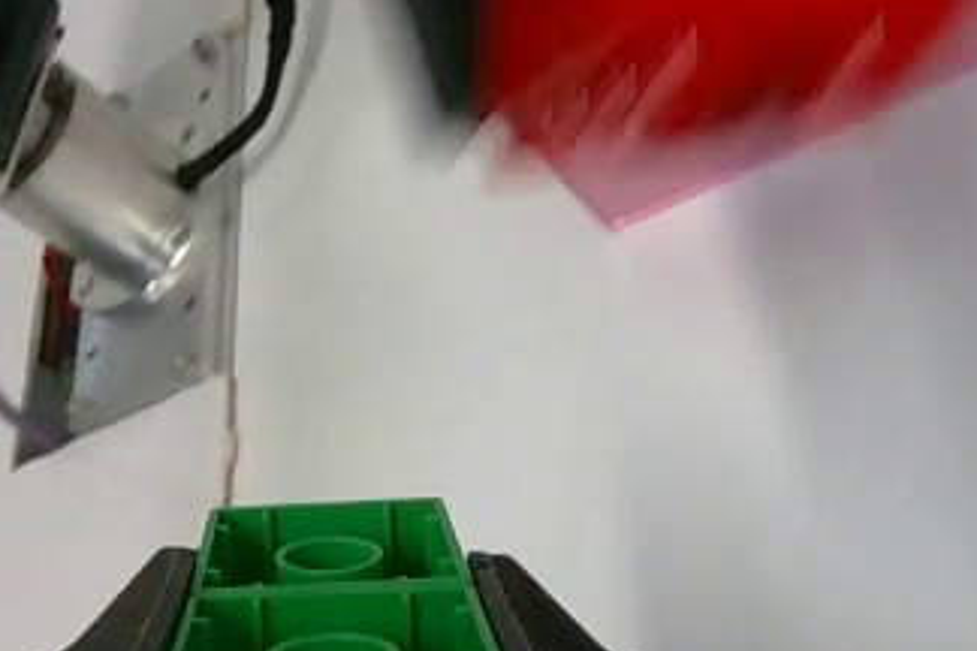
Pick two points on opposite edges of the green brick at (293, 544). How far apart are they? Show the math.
True size ≈ 3.1 cm
Edges: (202, 548), (452, 539)
Apparent size = √((452 − 202)² + (548 − 539)²) = 250 px
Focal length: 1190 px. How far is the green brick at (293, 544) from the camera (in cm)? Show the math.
Depth = focal length × true size ÷ apparent size = 1190 × 3.1 ÷ 250 = 14.8 cm
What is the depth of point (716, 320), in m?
0.344
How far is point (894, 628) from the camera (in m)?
0.279
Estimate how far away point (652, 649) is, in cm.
31.5
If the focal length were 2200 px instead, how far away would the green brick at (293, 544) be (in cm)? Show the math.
Depth = focal length × true size ÷ apparent size = 2200 × 3.1 ÷ 250 = 27.3 cm
